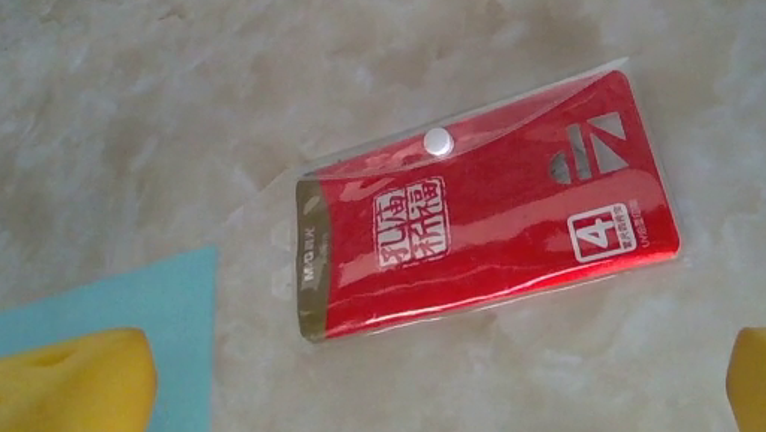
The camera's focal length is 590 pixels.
Please say distance from gripper finger tip until the red packet.
Around 143 millimeters to the red packet.
